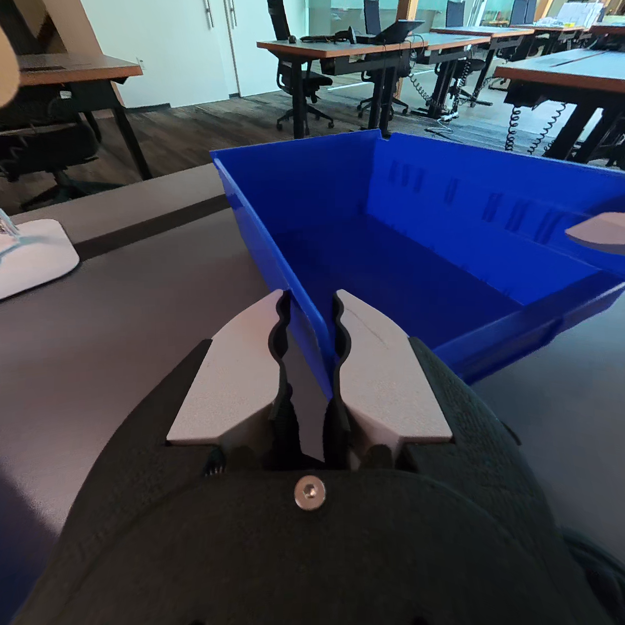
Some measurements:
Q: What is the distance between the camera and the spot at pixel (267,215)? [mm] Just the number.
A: 330
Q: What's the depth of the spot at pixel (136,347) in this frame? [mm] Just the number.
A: 240
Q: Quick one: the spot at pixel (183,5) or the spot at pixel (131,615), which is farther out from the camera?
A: spot at pixel (183,5)
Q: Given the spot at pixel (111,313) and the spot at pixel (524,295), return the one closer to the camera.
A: spot at pixel (524,295)
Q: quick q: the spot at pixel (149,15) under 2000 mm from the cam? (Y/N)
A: N
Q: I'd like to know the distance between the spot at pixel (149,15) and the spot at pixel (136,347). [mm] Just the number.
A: 4832
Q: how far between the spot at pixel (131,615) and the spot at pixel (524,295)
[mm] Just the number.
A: 292
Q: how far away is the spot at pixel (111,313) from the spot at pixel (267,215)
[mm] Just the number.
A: 203
